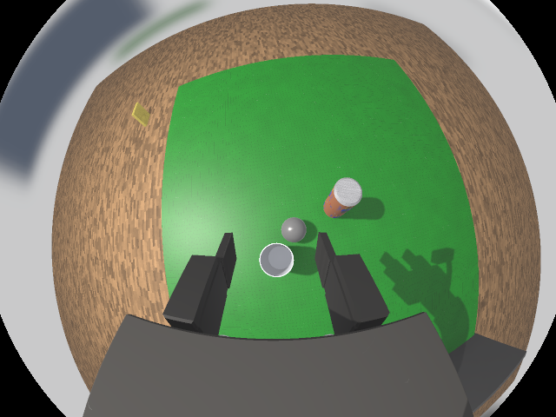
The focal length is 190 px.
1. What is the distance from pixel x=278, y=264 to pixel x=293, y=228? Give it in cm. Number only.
10
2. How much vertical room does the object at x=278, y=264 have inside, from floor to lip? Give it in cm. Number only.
8
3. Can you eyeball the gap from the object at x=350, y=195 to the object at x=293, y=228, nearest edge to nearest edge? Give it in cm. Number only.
6
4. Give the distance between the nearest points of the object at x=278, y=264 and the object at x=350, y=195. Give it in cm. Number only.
12
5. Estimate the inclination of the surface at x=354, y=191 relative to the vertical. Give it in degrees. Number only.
90
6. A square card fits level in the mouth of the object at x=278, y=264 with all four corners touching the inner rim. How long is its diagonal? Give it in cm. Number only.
6
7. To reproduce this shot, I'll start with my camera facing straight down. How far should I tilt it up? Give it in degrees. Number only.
13
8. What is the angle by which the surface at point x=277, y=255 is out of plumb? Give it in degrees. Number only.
90
